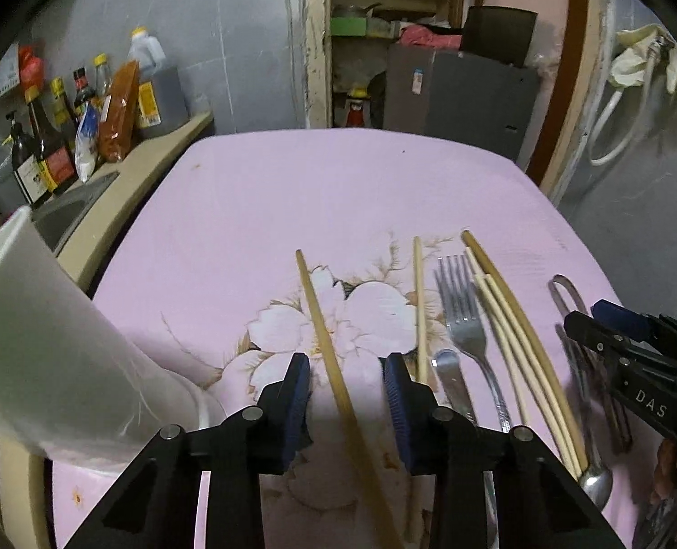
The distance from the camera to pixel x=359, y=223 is 0.210 m.
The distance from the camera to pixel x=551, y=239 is 0.209 m.
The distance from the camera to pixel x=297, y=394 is 0.092 m.
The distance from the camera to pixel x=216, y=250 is 0.194 m.
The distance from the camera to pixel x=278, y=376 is 0.135 m.
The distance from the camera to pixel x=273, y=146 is 0.300 m.
